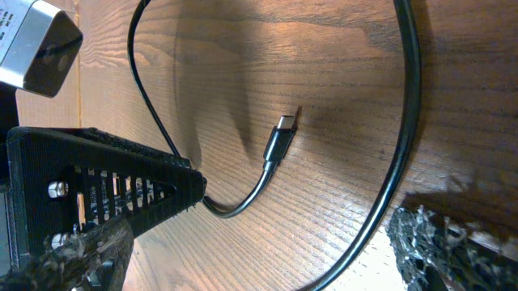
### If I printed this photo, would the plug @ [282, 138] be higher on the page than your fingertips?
Yes.

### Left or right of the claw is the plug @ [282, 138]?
For the plug @ [282, 138], it's right.

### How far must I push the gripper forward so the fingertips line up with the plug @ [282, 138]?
The plug @ [282, 138]: 1.9 inches.

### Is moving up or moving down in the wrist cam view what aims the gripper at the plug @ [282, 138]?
Up, in the image.

